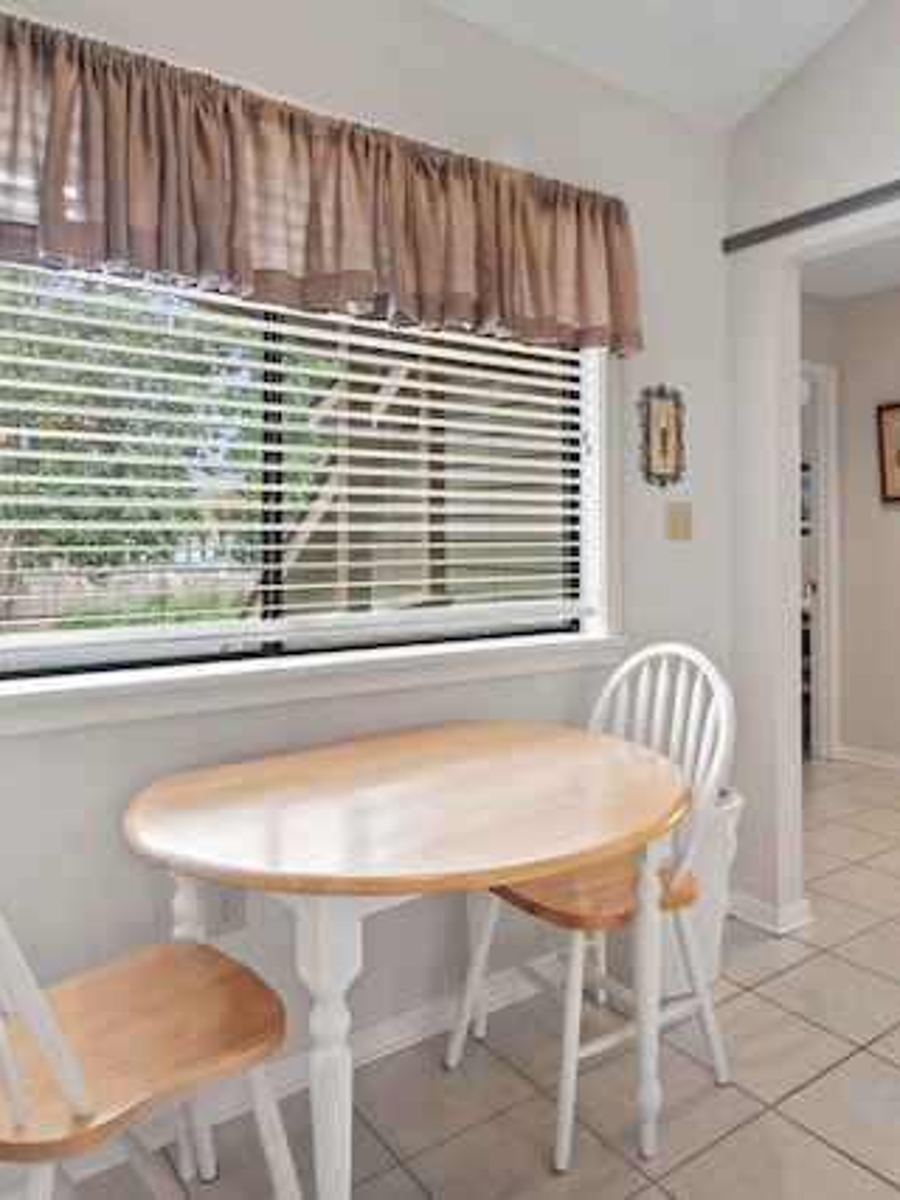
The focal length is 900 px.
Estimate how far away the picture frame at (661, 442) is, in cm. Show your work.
Edges: (661, 385), (662, 487)
Actual span ≈ 30.0 cm
Span in the image = √((662 − 661)² + (487 − 385)²) = 102 px
Depth = focal length × actual span / span in the image = 900 × 30.0 / 102 = 264.7 cm
